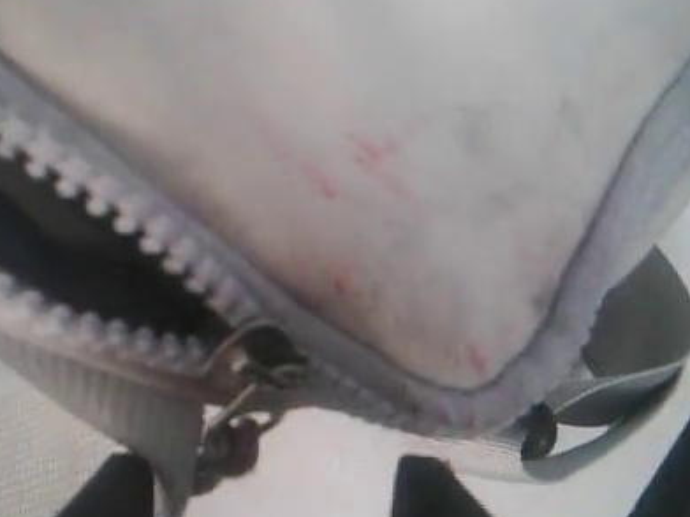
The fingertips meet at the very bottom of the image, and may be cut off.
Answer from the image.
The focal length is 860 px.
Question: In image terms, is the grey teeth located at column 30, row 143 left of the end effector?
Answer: Yes

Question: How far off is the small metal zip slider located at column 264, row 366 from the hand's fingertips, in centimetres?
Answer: 2.2

